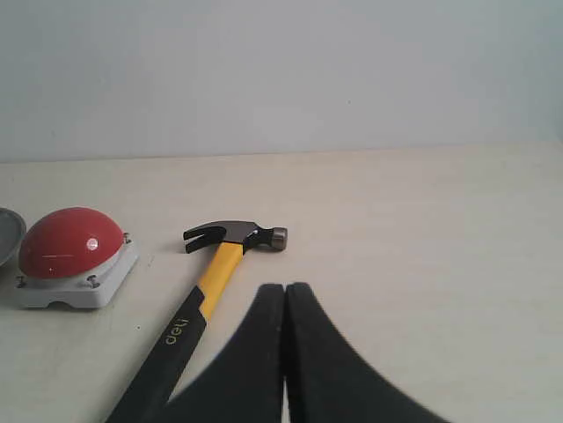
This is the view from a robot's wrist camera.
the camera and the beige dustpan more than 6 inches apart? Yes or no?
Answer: Not found
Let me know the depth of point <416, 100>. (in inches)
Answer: Around 27 inches
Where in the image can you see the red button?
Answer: <70, 256>
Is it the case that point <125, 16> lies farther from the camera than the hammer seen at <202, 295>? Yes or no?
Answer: Yes
